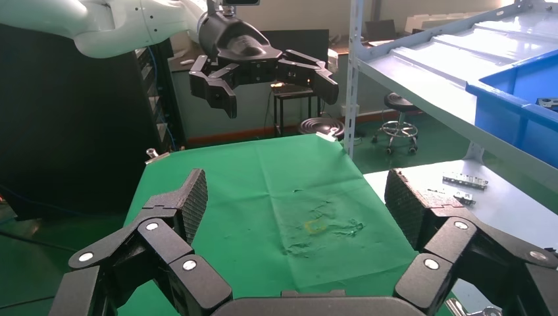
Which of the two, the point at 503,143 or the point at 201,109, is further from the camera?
the point at 201,109

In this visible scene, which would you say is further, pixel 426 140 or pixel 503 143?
pixel 426 140

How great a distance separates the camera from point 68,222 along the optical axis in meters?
1.93

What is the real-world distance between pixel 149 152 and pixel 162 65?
4.584ft

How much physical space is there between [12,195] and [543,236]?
2539 mm

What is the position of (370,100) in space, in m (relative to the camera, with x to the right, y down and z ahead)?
(0.863, -0.584, 2.750)

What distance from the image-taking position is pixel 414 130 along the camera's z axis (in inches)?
93.57

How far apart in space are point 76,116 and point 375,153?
208.3 centimetres

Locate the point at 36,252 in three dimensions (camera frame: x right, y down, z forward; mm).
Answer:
(-1481, 553, 1722)

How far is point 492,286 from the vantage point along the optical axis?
0.09 metres

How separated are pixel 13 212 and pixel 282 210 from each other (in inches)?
92.68

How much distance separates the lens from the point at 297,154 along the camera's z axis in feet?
2.78

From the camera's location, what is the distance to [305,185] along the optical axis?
28.63 inches

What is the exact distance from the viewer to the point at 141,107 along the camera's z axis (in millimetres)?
1647

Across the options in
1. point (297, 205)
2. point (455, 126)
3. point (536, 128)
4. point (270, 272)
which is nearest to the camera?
point (536, 128)

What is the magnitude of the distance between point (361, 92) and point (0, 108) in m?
2.56

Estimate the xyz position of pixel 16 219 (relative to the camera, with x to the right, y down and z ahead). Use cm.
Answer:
(-173.2, 38.2, 186.0)

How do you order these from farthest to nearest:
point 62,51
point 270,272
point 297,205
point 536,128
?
1. point 62,51
2. point 297,205
3. point 270,272
4. point 536,128

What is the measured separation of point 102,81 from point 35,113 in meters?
0.42

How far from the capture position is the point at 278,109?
8.325 feet

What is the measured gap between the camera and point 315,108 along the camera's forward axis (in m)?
2.56

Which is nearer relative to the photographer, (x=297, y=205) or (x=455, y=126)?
(x=455, y=126)

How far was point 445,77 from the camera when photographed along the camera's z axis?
0.54m
